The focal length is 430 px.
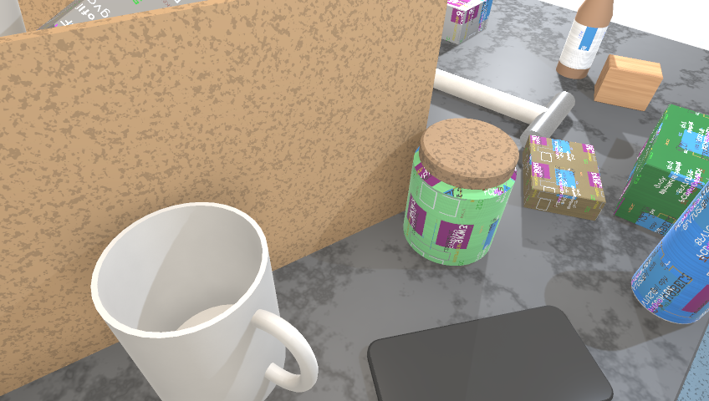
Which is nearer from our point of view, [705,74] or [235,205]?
[235,205]

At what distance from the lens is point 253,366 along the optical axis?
257 millimetres

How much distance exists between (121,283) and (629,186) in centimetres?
42.9

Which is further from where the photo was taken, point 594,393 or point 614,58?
point 614,58

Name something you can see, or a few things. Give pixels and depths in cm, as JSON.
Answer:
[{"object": "mug", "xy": [191, 288], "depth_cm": 31.3}, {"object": "jar", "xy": [459, 190], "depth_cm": 31.7}, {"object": "box", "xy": [562, 178], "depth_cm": 42.5}, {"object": "block", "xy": [628, 82], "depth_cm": 55.0}]

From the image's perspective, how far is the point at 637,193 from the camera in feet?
1.317

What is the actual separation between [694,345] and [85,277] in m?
0.433

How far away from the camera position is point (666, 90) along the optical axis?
0.608 m

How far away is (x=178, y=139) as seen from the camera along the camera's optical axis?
24.6 cm

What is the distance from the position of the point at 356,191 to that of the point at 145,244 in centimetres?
16.7

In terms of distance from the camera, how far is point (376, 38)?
0.278 metres

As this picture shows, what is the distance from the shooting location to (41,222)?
232 millimetres

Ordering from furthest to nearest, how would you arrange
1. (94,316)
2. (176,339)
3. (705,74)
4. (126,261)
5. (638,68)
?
1. (705,74)
2. (638,68)
3. (94,316)
4. (126,261)
5. (176,339)

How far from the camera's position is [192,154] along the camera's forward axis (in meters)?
0.256

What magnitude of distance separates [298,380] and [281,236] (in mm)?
120

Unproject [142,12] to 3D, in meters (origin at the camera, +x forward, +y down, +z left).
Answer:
(0.202, -0.087, 0.099)

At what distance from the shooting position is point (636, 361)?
12.57 inches

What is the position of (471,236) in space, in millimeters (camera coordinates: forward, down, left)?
(345, 28, -93)
